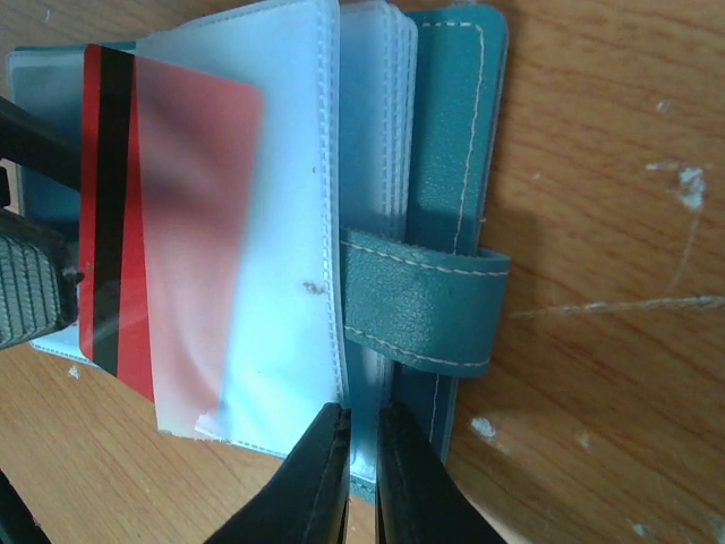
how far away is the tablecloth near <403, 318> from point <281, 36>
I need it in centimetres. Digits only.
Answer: not in frame
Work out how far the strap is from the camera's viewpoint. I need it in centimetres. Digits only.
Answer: 7.8
